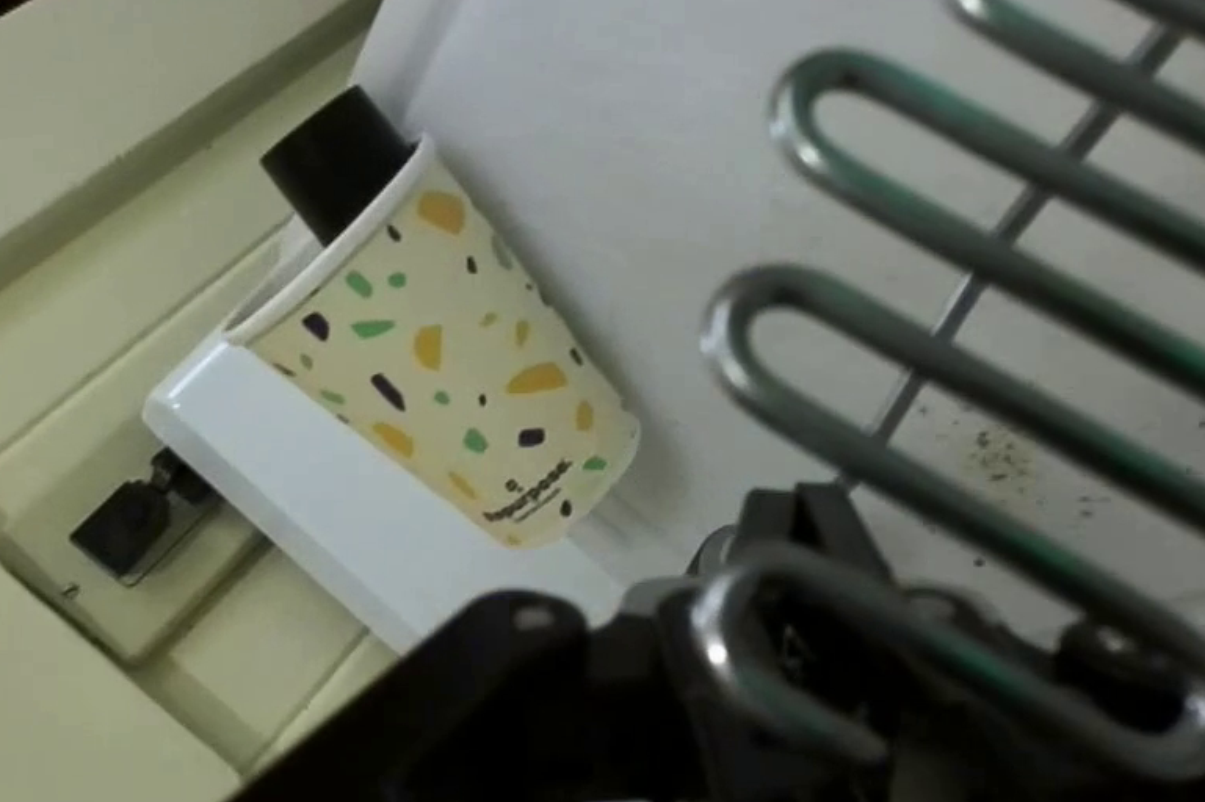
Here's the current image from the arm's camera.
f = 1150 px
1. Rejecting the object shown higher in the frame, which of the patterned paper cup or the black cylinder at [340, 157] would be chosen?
The patterned paper cup
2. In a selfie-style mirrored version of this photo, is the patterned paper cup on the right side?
Yes
